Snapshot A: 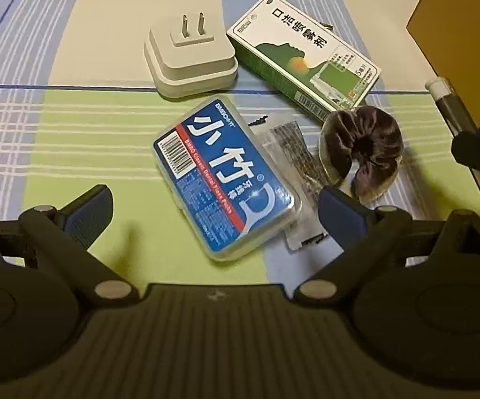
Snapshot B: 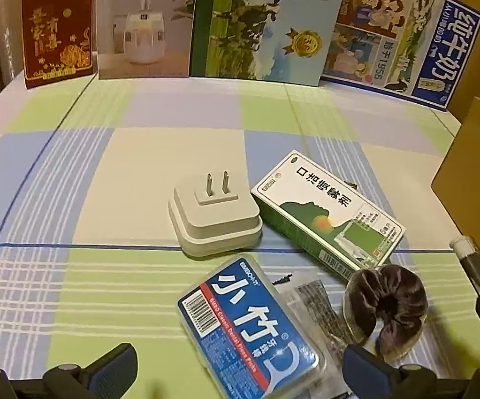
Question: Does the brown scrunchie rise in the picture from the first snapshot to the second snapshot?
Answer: no

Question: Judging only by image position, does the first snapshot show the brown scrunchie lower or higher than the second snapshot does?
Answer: higher

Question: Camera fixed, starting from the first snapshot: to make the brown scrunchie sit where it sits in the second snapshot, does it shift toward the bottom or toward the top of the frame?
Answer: toward the bottom

